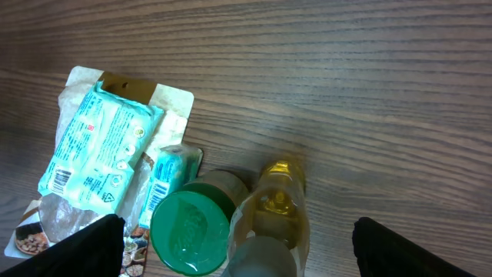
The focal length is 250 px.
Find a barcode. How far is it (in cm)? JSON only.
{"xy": [62, 174], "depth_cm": 23.8}
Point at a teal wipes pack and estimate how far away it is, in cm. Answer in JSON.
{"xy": [88, 175], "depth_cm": 24.3}
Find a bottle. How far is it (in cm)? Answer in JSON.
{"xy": [269, 234], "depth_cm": 11.1}
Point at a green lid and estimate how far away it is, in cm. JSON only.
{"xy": [188, 223], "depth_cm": 18.3}
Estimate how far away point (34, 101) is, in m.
0.307
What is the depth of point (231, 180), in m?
0.231
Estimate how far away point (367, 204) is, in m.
0.235
